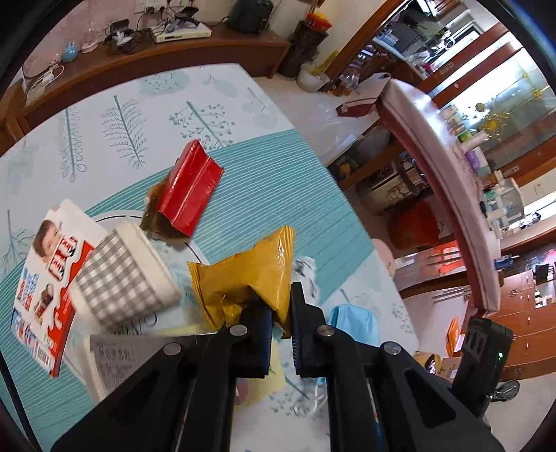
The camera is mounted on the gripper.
(1) distance point (392, 187) and point (195, 283)
Give it in m. Digits only.
Solution: 1.305
(2) Compare the depth of point (176, 224) and point (421, 144). Which is farther?
Solution: point (421, 144)
(3) Which object, point (301, 175) or point (171, 198), has more distance to the camera?
Solution: point (301, 175)
(4) distance from camera to point (427, 259)? Give it in m. Digits only.
Solution: 1.591
(5) what's the real distance point (301, 175) to point (176, 224)
Give it in m. Digits only.
Solution: 0.184
(6) Looking at this photo, what's the depth of point (195, 283)? Give it in m. Digits only.
Solution: 0.128
(7) Report the depth value at point (392, 187). Give it in m. Digits only.
Solution: 1.144
(8) If I drew a straight line from point (421, 144) to point (427, 259), how long would it be? Give it in m. Digits only.
Solution: 1.390
